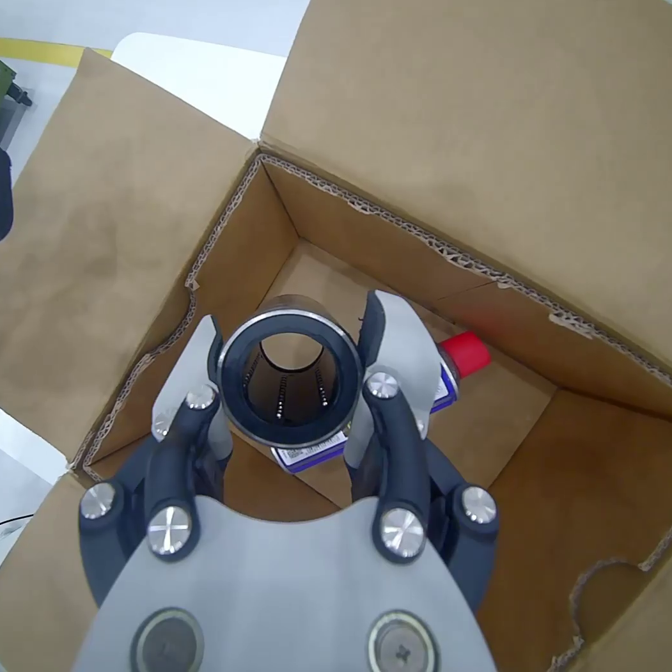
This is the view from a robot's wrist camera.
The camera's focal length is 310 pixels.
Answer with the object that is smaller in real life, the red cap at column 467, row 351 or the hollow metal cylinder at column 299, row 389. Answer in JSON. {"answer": "red cap"}
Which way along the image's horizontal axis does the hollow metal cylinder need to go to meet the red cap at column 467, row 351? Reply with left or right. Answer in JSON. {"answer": "right"}
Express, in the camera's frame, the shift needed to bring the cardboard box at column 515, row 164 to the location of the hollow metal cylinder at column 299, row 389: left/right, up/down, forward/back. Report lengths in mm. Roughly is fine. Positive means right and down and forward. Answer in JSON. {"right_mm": -98, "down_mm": 99, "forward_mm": -2}
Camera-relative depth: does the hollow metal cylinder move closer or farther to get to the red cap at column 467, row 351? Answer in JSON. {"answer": "farther"}
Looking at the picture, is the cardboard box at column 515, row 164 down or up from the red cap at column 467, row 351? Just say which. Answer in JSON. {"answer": "up"}
